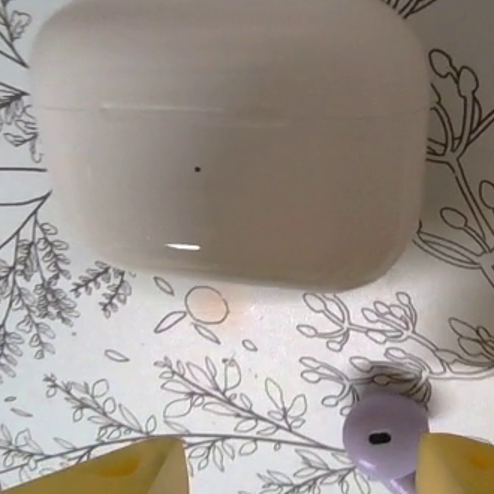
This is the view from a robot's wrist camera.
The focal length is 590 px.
Query: gripper-frame offset to the cream-white case @ [235, 133]? (in mm)
Result: 9 mm to the left, 51 mm up, 8 mm forward.
Query: Checking alignment with the lilac plastic earbud @ [385, 425]: does the arm go left or right?
Result: Right.
Query: How far to go forward till I'm level with the lilac plastic earbud @ [385, 425]? (in mm)
Result: Roughly 12 mm.
